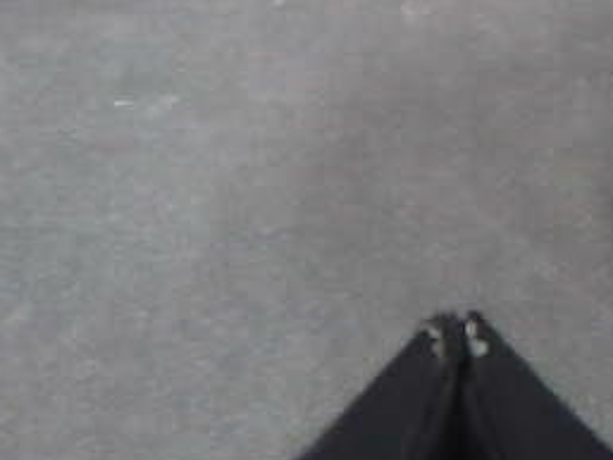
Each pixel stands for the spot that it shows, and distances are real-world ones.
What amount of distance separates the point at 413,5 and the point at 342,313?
19.9cm

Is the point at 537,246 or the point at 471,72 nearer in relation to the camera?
the point at 537,246

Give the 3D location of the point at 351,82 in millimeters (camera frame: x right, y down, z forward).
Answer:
(17, -57, 417)

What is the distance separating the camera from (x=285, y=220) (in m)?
0.35

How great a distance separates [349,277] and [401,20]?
16.8 cm

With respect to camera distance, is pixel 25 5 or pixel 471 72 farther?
pixel 25 5

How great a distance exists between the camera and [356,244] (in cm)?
33.8

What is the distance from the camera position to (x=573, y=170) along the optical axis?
359mm

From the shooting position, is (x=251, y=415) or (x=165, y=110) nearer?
(x=251, y=415)

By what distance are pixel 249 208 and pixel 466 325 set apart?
0.748 feet

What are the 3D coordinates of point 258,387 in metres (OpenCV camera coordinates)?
(-0.012, 0.041, 0.295)

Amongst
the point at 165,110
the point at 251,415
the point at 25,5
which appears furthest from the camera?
the point at 25,5

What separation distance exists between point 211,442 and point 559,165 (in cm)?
15.5

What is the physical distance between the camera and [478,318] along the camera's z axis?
30.8 cm

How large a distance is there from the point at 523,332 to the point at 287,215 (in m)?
0.09

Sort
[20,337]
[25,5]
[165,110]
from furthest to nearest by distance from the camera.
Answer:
[25,5] → [165,110] → [20,337]

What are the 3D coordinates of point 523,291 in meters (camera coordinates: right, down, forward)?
(0.063, 0.018, 0.314)

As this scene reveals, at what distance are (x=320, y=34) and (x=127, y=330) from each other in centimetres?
18.0

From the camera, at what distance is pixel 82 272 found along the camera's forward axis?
1.109ft

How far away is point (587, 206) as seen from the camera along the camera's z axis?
0.34 meters

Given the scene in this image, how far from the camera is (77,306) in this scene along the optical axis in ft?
1.07

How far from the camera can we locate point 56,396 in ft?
0.98

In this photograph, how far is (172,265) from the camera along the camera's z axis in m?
0.34
